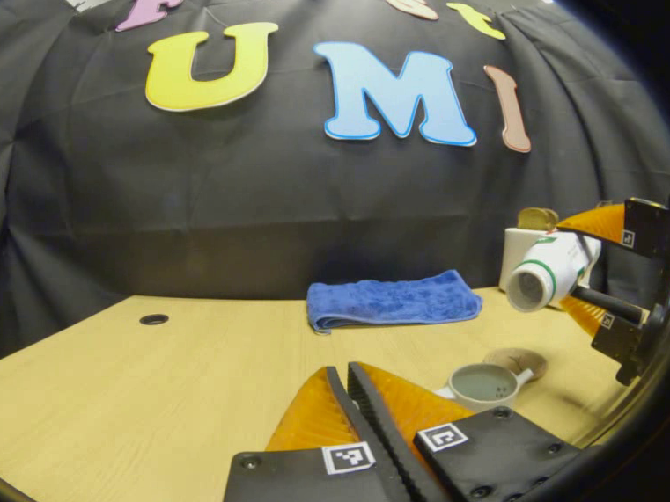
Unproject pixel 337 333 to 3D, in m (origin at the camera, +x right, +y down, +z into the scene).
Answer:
(0.009, 0.157, 0.451)

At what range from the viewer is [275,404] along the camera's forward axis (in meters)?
0.246

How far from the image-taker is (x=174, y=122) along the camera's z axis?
1.604 ft

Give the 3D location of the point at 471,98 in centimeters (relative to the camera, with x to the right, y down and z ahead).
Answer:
(41.1, -46.2, 59.7)

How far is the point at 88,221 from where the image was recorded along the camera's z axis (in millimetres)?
476

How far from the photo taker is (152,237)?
0.532 metres

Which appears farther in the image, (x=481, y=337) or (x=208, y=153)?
(x=208, y=153)

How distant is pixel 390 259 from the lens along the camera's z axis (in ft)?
2.075

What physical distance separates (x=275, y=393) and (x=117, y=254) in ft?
1.821

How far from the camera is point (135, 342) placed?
1.095 feet

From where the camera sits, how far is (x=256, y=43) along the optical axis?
0.499m

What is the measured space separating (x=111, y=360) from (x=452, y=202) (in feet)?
2.483

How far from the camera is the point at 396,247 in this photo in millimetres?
628

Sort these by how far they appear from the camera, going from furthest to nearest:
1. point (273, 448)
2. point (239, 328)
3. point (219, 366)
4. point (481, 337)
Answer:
point (239, 328) → point (481, 337) → point (219, 366) → point (273, 448)

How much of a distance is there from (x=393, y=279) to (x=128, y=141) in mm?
727

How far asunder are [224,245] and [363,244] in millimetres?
306

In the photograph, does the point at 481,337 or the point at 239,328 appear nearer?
the point at 481,337

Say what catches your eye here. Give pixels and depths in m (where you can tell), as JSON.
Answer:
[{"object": "teapot", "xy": [483, 385]}, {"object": "folded blue towel", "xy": [393, 301], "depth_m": 0.528}]
